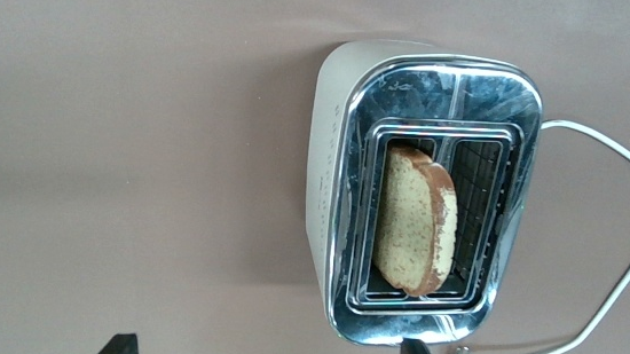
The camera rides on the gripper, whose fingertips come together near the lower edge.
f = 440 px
What's the lateral misalignment of the toaster at (x=466, y=109) relative to the jaws? [cm] Round it. Format: JSON Positive means right.
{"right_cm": 13}

What's the lateral misalignment of the bread at (x=418, y=206) relative to the jaws? [cm] Round it. Format: JSON Positive means right.
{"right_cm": 9}

wrist camera vertical offset from the gripper's centerline to the toaster at (x=466, y=109)
[cm] Round it. Format: JSON Positive means down.
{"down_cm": -10}

At what distance from the camera does the toaster at (x=466, y=109) appear? [cm] Round it. Format: JSON
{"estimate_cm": 31}

Along the tool's pointing axis, how far past the tip is the bread at (x=418, y=206)? [cm] Round it. Format: JSON
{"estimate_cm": 15}

In the image seen by the wrist camera, must the arm shift upward or downward to aim at the bread at (x=418, y=206)? Format: JSON
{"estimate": "up"}

